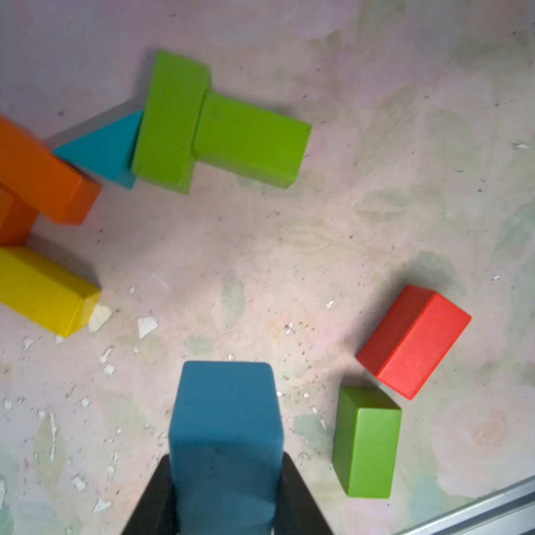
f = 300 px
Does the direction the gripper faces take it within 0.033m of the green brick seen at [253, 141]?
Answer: No
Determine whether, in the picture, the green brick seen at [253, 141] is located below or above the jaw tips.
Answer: Above
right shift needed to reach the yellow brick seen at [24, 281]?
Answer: No
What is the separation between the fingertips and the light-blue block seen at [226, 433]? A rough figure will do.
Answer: Approximately 3cm
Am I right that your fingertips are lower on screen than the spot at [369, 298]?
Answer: Yes
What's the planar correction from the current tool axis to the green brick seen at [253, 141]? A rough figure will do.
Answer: 1cm to the right, 8cm up
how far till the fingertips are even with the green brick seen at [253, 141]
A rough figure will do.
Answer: Approximately 11cm
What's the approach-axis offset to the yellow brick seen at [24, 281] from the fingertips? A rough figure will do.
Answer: Approximately 9cm
